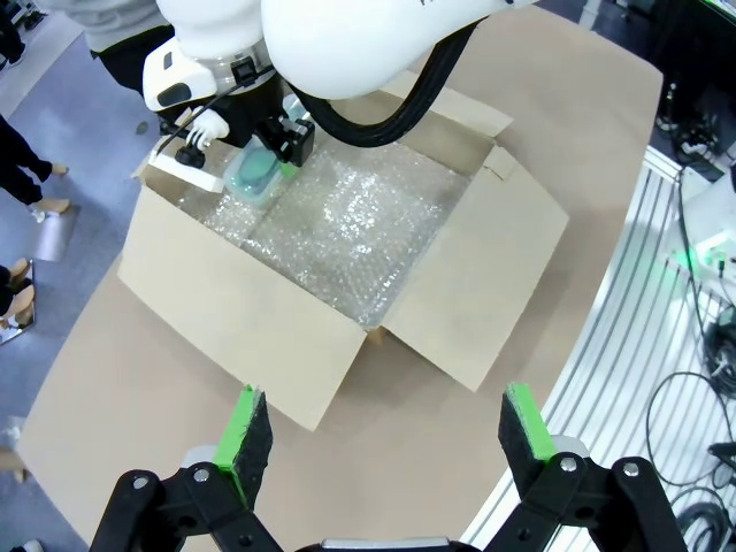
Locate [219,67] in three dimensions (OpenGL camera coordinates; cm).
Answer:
(-11.9, 17.2, -28.8)

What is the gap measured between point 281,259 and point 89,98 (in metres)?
2.321

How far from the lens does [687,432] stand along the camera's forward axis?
53.0cm

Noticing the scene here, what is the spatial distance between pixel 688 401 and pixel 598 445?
19.9 cm

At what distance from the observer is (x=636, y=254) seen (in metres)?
0.636

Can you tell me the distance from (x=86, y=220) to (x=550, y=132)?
192.0cm

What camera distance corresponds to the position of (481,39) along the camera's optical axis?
0.615 metres

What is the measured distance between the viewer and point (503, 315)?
0.419 m

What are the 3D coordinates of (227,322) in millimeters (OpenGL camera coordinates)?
(-152, -43, -433)

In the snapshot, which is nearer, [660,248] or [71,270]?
[660,248]

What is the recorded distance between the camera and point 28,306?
4.900 ft

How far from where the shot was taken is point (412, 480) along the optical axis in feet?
1.409

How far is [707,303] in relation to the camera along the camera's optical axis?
0.595 meters

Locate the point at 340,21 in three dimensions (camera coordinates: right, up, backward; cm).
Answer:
(-1.4, 13.3, -18.4)

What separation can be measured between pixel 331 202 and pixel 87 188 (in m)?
1.792

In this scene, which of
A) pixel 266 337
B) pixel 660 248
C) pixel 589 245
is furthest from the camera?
pixel 660 248

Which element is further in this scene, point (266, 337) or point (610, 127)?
point (610, 127)

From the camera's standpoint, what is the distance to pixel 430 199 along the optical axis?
1.712ft

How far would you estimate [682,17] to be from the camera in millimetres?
1024

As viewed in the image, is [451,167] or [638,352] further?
[638,352]

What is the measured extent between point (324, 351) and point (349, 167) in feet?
0.873

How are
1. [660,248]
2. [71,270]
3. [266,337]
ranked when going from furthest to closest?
[71,270] > [660,248] > [266,337]

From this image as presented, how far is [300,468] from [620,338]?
0.530 meters
